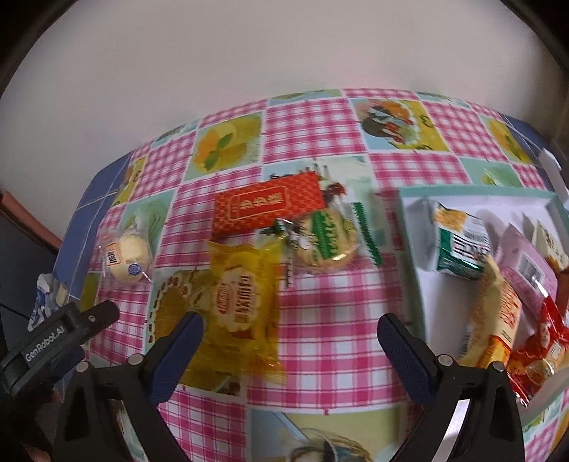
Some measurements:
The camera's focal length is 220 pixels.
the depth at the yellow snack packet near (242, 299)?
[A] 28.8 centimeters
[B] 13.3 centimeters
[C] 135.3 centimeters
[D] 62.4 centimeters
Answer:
B
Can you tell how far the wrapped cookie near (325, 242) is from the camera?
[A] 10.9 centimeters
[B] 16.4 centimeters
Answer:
B
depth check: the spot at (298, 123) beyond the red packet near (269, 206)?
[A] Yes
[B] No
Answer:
A
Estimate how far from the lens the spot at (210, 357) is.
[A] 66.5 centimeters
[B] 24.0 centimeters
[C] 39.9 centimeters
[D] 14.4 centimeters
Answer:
D
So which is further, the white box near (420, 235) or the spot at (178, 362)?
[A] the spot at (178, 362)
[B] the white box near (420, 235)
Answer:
B
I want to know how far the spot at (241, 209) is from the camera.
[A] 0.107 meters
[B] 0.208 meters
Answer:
B
